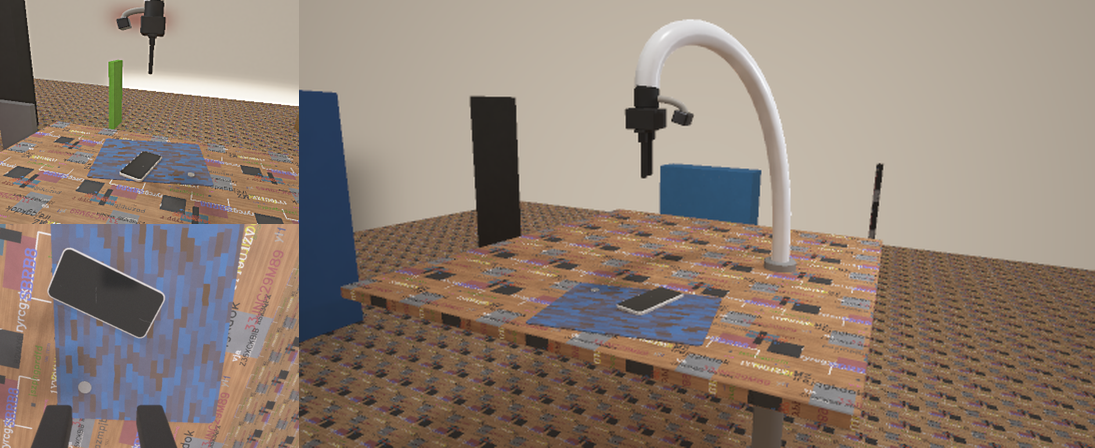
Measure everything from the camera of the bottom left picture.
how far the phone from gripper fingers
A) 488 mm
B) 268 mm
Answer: B
